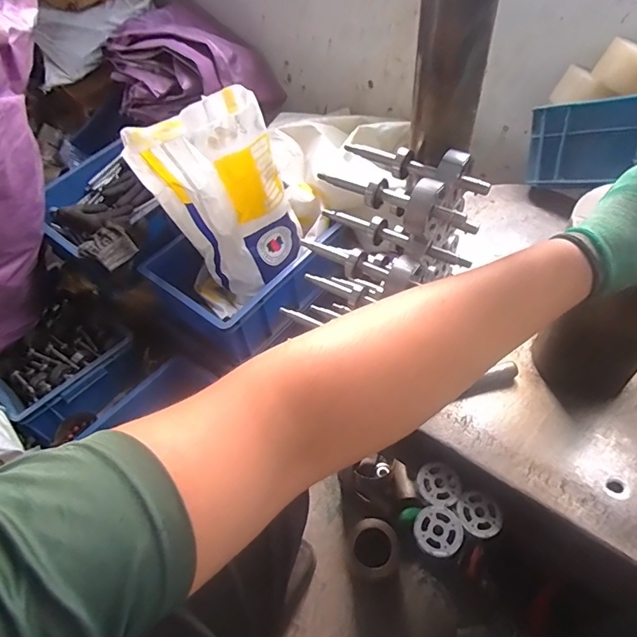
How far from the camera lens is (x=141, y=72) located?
3.711ft

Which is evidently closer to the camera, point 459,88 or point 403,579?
point 459,88

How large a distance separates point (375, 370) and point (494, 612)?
74.3 centimetres

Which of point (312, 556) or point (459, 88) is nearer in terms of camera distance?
point (459, 88)

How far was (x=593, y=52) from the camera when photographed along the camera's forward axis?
840 millimetres

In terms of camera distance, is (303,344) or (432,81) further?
(432,81)

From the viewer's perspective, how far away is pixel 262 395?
0.268 meters

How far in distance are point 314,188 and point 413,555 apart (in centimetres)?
78.3

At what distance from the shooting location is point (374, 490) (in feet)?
2.951

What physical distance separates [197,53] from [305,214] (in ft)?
1.465

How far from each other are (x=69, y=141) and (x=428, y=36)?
135.6 centimetres

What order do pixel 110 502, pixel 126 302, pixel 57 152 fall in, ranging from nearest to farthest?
pixel 110 502, pixel 126 302, pixel 57 152

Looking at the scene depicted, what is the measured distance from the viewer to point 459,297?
31.5cm

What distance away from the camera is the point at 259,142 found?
82.4 cm

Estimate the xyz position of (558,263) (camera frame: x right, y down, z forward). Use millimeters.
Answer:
(171, -39, 328)

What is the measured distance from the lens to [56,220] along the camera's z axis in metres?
1.067

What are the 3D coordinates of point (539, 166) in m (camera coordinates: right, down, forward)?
(0.355, -0.244, 0.738)

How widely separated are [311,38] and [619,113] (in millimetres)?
822

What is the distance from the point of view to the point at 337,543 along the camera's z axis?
88.9cm

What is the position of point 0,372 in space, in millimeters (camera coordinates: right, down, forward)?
(-753, 128, 1087)

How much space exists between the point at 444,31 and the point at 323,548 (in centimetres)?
84.7

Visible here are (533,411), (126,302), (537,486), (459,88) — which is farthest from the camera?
(126,302)

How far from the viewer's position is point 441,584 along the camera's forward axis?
829mm
